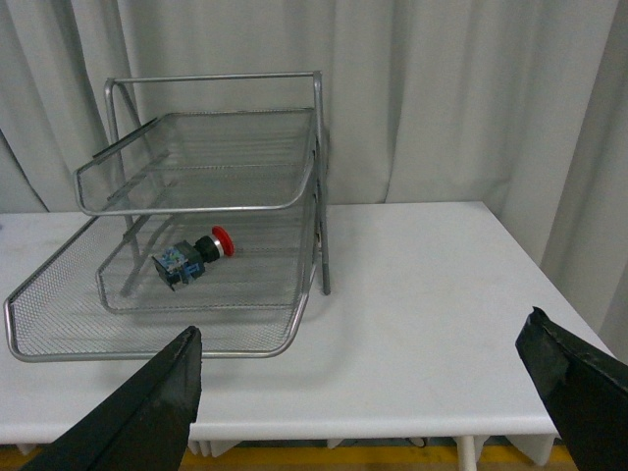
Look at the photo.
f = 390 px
the spot at pixel (445, 326) z distance from camera (inches):
18.6
the spot at pixel (433, 25) z distance from camera (inches):
22.9
the spot at pixel (385, 95) z distance from camera (inches):
25.4
the spot at pixel (58, 386) z distance from camera (inches):
15.9
